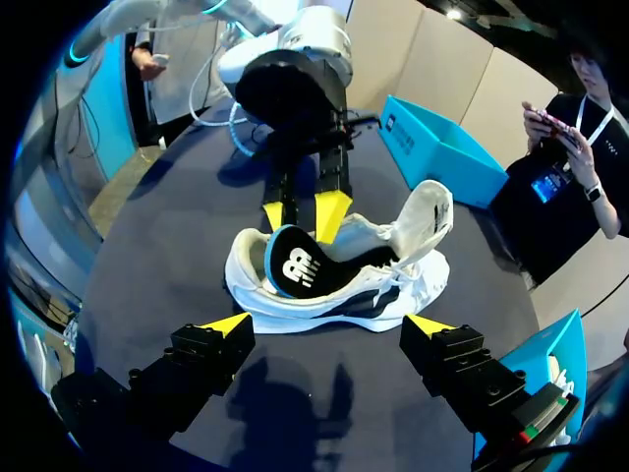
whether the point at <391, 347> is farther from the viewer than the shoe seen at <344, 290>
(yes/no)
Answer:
yes
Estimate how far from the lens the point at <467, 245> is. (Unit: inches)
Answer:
15.1 in
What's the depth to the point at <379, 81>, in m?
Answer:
1.437 m
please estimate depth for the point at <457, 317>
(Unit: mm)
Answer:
274 mm
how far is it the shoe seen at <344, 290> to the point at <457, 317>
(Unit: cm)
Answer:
24.2 cm
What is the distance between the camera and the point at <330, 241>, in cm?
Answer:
15.9 cm
